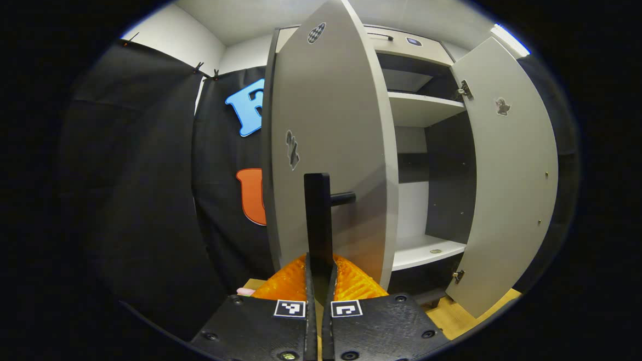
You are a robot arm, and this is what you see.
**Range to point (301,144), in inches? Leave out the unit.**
7.7

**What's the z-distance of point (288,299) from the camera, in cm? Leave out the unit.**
7.4

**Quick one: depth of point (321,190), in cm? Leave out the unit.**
11.5

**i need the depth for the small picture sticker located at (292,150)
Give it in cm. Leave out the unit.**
21.3

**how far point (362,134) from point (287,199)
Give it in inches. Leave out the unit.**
5.7

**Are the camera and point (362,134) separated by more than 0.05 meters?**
Yes

